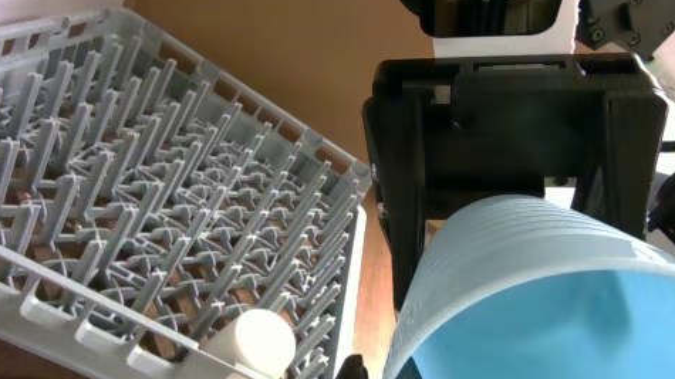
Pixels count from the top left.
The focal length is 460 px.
How far would I have to move to get from the point at x=309, y=344 to the point at x=252, y=268 in a straight line? (Unit: mm)

120 mm

Which one is closer up, the point at x=54, y=64 or the point at x=282, y=347?

The point at x=282, y=347

Find the depth of the point at x=309, y=344. (Unit: mm)

512 mm

Is the point at x=100, y=23 in front of the point at x=4, y=286, as seen from the camera? Write 1 for yes and 0 for no.

0

Is the point at x=496, y=27 nearer the camera than the point at x=252, y=268 is? Write 1 for yes and 0 for no.

1

Tell me how far it is between the point at x=496, y=27 and the point at x=100, y=23. (Unit: mm)

675 mm

